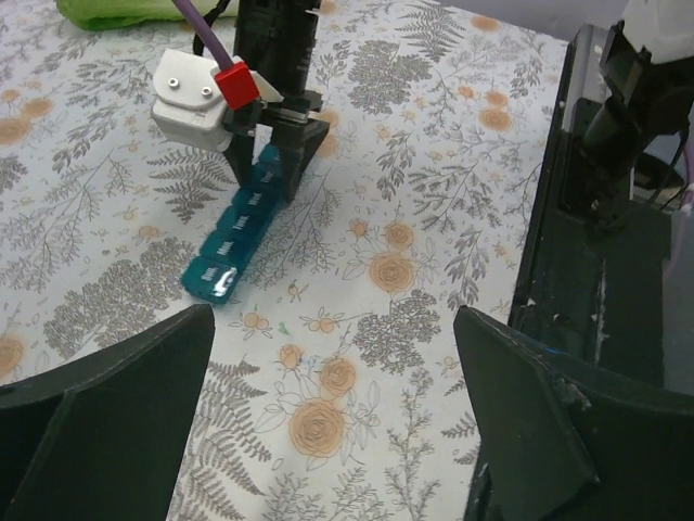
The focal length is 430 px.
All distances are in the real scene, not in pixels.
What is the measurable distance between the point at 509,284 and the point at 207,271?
263mm

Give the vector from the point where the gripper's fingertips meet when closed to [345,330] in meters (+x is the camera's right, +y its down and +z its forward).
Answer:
(0.007, 0.035, 0.196)

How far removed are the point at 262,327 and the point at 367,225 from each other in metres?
0.139

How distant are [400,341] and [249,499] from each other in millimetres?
158

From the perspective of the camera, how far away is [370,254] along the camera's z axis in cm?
38.7

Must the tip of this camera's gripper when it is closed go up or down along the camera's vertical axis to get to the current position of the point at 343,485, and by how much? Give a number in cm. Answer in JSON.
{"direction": "down", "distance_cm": 13.1}

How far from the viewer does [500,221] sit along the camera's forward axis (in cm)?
42.1

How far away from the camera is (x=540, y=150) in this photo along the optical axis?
0.483 meters

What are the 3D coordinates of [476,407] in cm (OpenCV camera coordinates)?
(4.1, 4.3, 12.6)

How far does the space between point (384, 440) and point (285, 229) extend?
0.654 feet

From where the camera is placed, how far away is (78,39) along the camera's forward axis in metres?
0.517

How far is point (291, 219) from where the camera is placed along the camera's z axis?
1.312 feet

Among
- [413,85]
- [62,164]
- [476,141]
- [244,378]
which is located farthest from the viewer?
[413,85]

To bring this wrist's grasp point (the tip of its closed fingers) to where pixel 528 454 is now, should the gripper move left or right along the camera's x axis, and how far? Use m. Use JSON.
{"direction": "right", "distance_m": 0.043}

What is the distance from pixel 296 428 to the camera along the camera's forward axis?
0.303 metres

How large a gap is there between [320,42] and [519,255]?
14.89 inches

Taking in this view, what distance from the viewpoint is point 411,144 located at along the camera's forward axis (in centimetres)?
46.9

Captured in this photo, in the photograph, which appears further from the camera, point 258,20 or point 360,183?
point 360,183

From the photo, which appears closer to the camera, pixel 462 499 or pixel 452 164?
pixel 462 499

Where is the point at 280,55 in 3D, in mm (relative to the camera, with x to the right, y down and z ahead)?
(-40, -144, 292)

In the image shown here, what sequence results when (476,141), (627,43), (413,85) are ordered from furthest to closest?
(413,85)
(476,141)
(627,43)

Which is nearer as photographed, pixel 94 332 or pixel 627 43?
pixel 94 332

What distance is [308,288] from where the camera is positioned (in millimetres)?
363

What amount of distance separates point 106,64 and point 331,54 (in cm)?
27.1

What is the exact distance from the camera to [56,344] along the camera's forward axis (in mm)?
319

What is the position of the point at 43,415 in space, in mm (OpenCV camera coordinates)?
(-45, 23, 64)

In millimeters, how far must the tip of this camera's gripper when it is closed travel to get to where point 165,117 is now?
160
